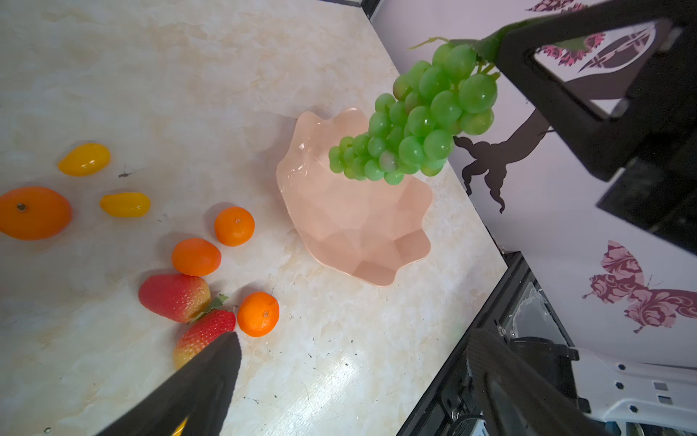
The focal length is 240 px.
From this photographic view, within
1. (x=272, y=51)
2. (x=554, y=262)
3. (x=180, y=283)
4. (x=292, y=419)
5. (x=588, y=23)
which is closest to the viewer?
(x=588, y=23)

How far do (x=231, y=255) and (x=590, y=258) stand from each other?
0.69 metres

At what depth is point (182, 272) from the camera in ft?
0.77

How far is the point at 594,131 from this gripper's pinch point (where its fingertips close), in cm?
13.0

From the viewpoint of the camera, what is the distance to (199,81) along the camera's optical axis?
336 millimetres

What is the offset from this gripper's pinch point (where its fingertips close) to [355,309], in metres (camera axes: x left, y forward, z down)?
(-0.007, 0.249, 0.081)

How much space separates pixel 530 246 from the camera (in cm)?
59.7

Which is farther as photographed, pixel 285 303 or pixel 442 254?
pixel 442 254

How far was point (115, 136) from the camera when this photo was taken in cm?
26.6

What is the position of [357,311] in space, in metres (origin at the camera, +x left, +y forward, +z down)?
(-0.010, 0.343, 0.134)

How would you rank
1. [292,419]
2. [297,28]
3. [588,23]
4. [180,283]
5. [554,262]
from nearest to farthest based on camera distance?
[588,23] < [180,283] < [292,419] < [297,28] < [554,262]

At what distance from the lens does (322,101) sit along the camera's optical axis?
444 mm

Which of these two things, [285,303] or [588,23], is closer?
[588,23]

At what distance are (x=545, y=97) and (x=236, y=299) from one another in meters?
0.31

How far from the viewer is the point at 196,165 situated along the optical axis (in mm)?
298

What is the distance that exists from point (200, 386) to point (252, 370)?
22.1 cm

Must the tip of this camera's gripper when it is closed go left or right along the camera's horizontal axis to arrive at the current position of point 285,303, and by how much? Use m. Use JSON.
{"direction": "left", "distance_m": 0.080}

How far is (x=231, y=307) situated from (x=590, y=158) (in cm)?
31.2

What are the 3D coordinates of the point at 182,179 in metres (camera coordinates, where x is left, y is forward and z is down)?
(0.197, 0.285, -0.033)

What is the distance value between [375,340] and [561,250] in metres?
0.50

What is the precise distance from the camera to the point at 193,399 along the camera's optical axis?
74 mm

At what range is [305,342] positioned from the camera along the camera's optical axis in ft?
0.97

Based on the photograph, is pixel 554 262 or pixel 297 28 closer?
pixel 297 28

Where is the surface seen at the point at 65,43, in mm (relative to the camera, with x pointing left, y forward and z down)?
(319, 271, -172)

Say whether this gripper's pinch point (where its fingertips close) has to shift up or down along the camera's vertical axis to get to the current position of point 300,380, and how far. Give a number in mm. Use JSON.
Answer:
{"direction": "down", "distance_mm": 134}

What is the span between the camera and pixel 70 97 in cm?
25.7

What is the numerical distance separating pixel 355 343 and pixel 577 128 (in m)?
0.31
